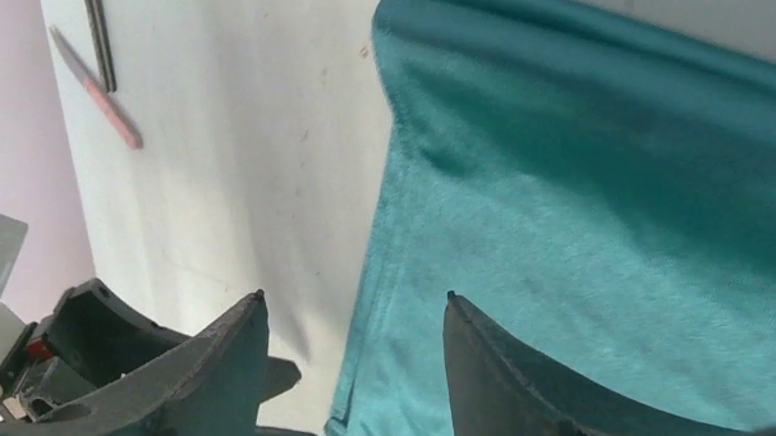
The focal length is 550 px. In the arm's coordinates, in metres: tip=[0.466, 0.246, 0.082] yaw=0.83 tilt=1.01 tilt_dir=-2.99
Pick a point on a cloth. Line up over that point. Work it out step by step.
Cloth: pixel (639, 183)
Going straight down, the gripper lands at: (503, 252)
Error right in the image ~ 0.042 m
Error up in the image ~ 0.031 m
Image right, in the arm's axes = (cos(yaw), sin(yaw)) = (cos(0.83), sin(0.83)) = (0.675, 0.738)
Image up, in the arm's axes = (-sin(yaw), cos(yaw)) = (-0.738, 0.675)
Move = error right * image right + error up * image up = 0.042 * (0.675, 0.738) + 0.031 * (-0.738, 0.675) = (0.005, 0.052) m
Target = tip + move = (0.466, 0.246) + (0.005, 0.052) = (0.471, 0.298) m
Distance to move = sqrt(0.005**2 + 0.052**2) = 0.052 m
Already lined up (within 0.02 m)? 0.052 >= 0.02, so no
